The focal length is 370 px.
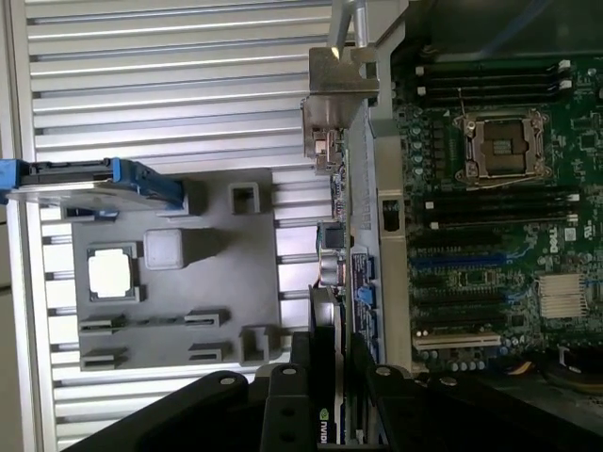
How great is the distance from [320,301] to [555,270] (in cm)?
34.6

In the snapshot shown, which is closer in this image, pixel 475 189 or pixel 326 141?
pixel 326 141

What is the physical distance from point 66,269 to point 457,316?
0.421 m

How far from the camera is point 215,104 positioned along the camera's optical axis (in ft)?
1.326

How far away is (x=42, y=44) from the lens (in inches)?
15.90

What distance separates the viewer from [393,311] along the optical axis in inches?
9.27

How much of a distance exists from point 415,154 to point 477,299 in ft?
0.537

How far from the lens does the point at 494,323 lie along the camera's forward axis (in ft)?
1.260

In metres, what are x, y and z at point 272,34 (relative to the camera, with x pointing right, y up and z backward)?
(-0.032, 0.213, -0.403)

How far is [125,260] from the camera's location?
383mm

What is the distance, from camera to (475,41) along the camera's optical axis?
35.1 centimetres

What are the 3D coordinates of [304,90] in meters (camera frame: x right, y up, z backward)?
(0.003, 0.151, -0.403)

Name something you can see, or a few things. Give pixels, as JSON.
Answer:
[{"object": "gpu", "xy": [332, 273]}]

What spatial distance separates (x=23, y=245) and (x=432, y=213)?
442 millimetres

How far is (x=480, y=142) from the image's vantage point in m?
0.379

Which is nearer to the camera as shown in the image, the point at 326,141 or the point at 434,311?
the point at 326,141

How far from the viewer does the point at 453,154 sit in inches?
15.04

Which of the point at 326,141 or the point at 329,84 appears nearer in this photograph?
the point at 329,84
